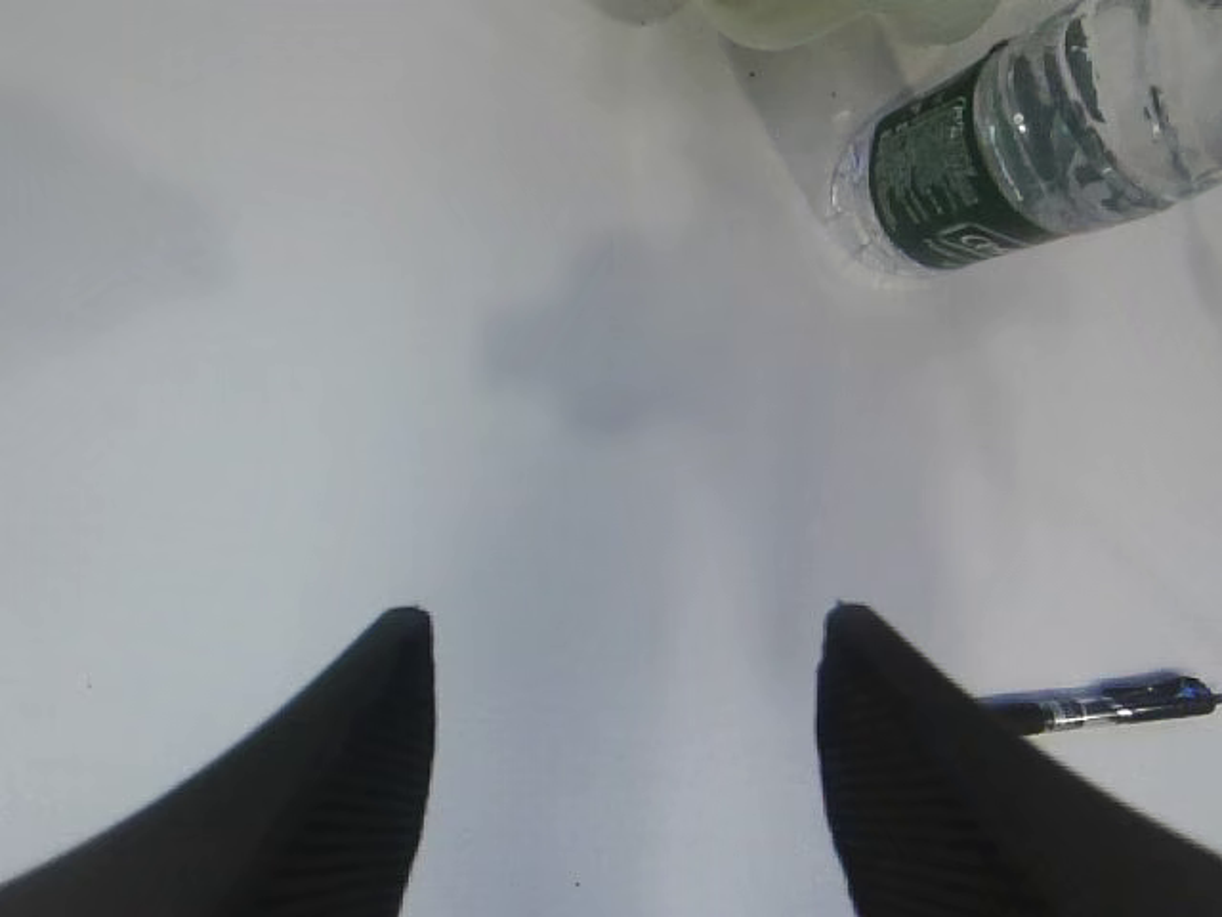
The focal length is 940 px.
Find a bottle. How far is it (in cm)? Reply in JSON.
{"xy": [1083, 125], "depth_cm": 24.1}
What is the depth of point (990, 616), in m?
0.36
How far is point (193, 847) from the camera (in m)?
0.07
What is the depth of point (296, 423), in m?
0.28
